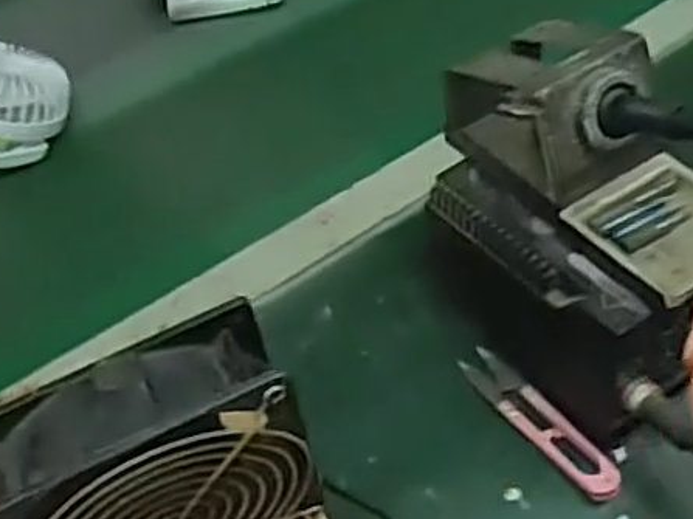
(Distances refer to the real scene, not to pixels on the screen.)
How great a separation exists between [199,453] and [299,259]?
0.806ft

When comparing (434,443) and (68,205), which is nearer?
(434,443)

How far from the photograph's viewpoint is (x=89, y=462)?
312mm

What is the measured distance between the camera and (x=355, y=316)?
546mm

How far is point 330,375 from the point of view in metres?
0.52

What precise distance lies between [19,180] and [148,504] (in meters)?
0.38

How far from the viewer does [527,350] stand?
0.51 metres

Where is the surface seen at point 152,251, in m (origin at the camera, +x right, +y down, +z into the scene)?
(-0.143, -0.006, 0.680)

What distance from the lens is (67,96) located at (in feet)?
2.15

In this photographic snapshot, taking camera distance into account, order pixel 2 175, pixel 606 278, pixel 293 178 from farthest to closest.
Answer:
pixel 293 178
pixel 2 175
pixel 606 278

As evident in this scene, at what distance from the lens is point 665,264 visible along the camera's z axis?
0.43 metres

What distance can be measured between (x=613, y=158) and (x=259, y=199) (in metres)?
0.32

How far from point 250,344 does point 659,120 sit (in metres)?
0.20

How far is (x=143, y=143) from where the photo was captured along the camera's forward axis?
0.68 m

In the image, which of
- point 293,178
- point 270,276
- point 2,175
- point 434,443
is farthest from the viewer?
point 293,178

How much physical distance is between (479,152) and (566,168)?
0.210 feet

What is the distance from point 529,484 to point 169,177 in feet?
1.16

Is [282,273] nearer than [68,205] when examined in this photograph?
Yes

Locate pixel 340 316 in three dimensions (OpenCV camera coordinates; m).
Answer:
(-0.004, 0.033, 0.546)

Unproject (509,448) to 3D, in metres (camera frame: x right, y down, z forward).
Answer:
(0.083, 0.097, 0.486)

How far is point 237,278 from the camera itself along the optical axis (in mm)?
557

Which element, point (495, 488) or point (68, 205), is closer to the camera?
point (495, 488)

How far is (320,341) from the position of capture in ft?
1.76
